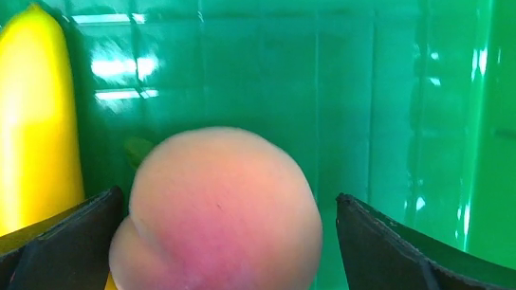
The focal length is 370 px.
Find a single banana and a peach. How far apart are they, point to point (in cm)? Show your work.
Single banana: at (22, 115), depth: about 12.0 cm
Peach: at (216, 234), depth: about 11.5 cm
Offset in the image plane: about 7.4 cm
Depth offset = 12.0 - 11.5 = 0.5 cm
Straight-line distance = sqrt(offset in the image plane^2 + depth offset^2) = sqrt(7.4^2 + 0.5^2) = 7.4 cm
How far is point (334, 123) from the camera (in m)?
0.17
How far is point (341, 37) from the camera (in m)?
0.16
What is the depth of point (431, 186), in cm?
18.7
